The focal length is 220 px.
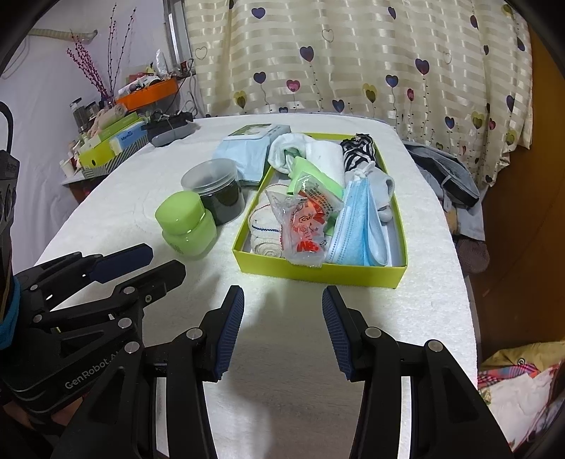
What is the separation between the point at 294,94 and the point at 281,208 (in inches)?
27.64

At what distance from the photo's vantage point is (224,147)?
0.920 feet

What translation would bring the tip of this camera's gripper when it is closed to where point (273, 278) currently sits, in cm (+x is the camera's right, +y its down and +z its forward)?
(-0.8, 0.2, 7.3)

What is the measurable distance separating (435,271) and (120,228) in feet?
1.433

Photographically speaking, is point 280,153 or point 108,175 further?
point 108,175

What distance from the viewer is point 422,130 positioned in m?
0.662

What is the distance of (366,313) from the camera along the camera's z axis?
0.167m

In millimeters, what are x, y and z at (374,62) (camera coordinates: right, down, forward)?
(315, -591, 506)

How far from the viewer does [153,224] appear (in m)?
0.279

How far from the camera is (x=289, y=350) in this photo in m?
0.154

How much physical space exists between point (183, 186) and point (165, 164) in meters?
0.272

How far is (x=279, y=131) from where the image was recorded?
31.9cm

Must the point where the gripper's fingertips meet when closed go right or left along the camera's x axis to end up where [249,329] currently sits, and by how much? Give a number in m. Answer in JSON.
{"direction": "left", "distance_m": 0.027}

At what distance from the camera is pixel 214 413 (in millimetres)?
118

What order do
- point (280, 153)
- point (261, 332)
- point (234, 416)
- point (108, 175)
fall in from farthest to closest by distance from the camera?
point (108, 175)
point (280, 153)
point (261, 332)
point (234, 416)

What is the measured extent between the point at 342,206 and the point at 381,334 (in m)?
0.126

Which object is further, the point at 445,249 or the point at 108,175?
the point at 108,175

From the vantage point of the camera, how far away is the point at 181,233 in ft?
0.649

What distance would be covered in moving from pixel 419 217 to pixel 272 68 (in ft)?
2.323

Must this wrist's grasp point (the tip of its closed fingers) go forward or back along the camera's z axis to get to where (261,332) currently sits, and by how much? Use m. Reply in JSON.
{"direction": "forward", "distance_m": 0.037}

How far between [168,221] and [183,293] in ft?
0.239

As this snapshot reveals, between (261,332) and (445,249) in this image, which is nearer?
(261,332)

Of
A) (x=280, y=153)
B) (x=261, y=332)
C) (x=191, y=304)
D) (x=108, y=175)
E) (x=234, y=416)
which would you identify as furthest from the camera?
(x=108, y=175)

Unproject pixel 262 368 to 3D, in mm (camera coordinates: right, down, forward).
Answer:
(-14, 101, 144)

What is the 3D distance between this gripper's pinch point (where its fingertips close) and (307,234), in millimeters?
61

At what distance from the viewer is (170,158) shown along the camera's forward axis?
452 millimetres

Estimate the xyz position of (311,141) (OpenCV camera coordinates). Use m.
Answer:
(0.041, -0.130, 0.274)
